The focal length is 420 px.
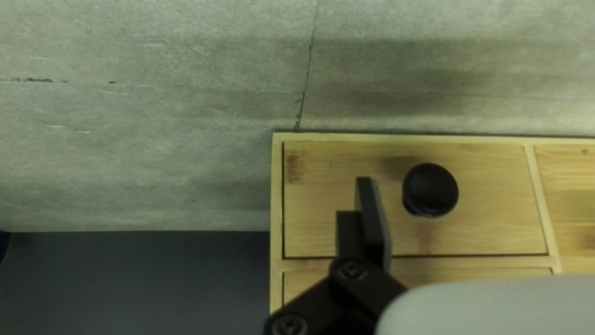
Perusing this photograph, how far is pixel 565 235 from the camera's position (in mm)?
239

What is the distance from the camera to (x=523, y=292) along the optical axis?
0.075m

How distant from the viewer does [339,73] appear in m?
0.204

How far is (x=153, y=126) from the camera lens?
0.253 m

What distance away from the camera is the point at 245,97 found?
0.224m

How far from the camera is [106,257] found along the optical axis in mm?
498

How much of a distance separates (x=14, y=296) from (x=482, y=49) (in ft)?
1.753

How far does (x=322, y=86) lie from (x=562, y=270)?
172 millimetres

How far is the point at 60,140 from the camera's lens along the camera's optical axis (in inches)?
10.66

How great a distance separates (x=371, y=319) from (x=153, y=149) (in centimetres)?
22.8

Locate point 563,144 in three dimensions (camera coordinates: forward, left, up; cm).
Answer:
(26.4, -17.4, 1.5)

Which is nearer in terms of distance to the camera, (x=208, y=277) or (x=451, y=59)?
(x=451, y=59)

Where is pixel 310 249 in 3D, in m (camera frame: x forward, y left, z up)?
(0.226, -0.007, -0.045)

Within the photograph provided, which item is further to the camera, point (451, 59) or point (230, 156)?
point (230, 156)

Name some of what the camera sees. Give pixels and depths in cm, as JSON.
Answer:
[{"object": "round knob", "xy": [430, 189], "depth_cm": 21.9}]

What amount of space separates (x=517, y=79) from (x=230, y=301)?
39.8 cm

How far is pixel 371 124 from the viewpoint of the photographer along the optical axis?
25.2 cm

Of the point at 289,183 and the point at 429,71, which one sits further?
the point at 289,183
